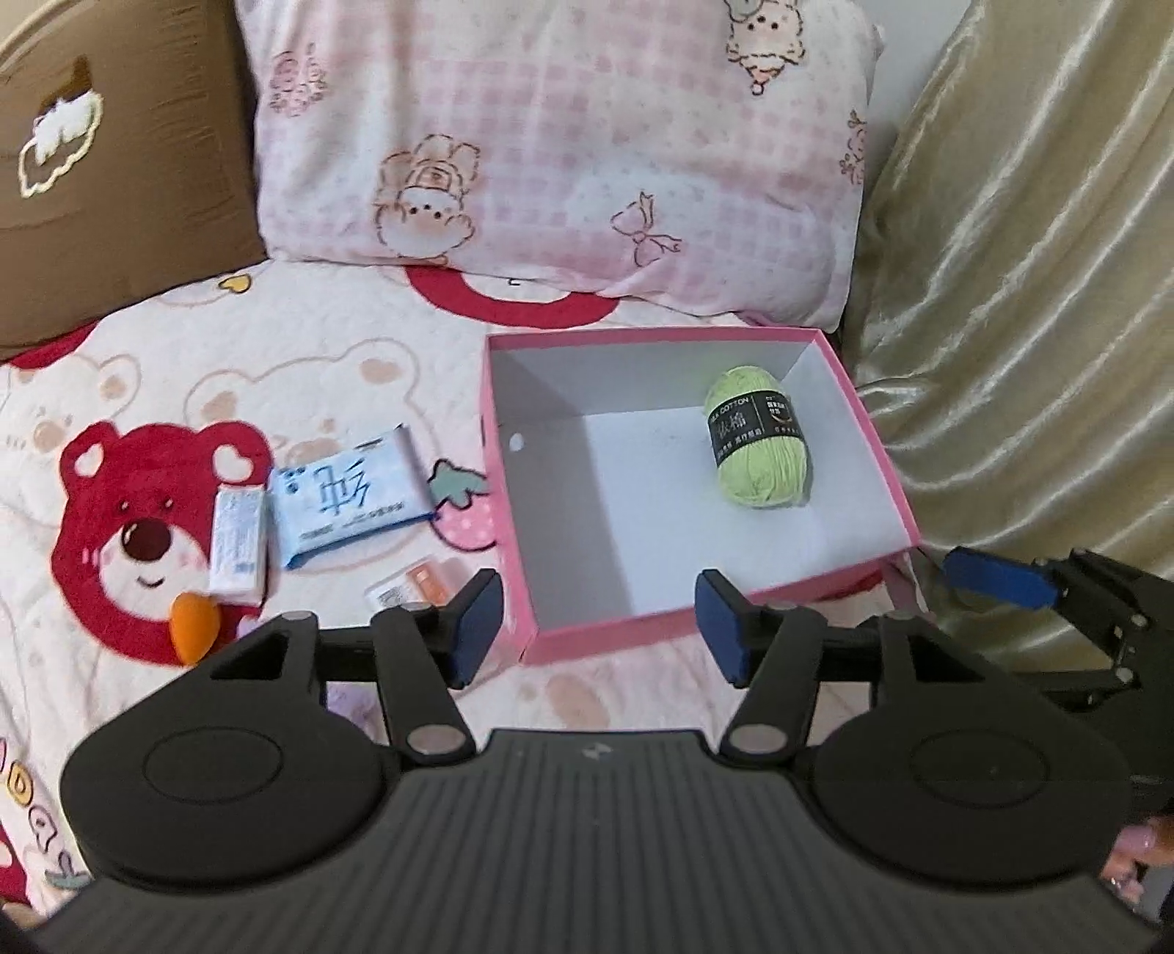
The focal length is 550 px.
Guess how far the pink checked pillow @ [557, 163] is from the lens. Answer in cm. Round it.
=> About 46 cm from the camera.
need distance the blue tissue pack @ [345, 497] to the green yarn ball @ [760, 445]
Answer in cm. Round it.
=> Somewhere around 32 cm.
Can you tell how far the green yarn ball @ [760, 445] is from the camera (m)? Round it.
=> Somewhere near 0.41 m.
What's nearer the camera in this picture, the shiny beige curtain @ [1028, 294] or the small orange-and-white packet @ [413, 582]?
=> The small orange-and-white packet, it seems.
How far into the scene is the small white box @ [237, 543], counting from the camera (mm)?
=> That's 337 mm.
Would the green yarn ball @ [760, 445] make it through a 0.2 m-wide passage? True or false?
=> True
